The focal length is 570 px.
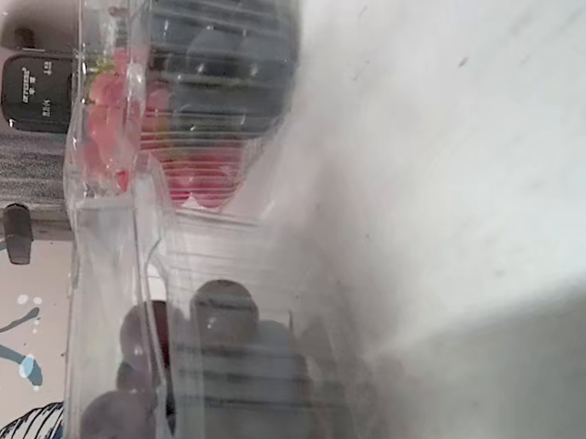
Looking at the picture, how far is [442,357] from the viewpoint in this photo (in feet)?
0.401

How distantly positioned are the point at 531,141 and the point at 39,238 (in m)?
0.572

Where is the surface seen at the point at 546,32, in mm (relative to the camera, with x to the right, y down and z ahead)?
(37, -26, 103)

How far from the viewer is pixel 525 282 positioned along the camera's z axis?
0.340 feet

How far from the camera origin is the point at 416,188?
13.3 centimetres

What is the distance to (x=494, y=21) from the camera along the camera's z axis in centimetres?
11.5

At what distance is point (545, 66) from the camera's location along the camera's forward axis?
0.338 feet

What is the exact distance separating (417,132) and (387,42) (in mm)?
26

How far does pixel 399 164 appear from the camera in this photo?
0.460 ft

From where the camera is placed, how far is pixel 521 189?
10.6 cm

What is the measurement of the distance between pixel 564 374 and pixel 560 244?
0.73 inches

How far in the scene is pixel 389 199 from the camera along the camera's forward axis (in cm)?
14.3

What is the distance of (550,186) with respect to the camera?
0.329 feet

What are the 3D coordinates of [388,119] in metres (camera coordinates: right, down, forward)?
(0.020, -0.020, 0.145)

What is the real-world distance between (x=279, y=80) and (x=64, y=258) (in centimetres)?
65.5

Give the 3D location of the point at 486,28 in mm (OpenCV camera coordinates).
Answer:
(32, -30, 116)

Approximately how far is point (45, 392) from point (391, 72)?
2.313ft
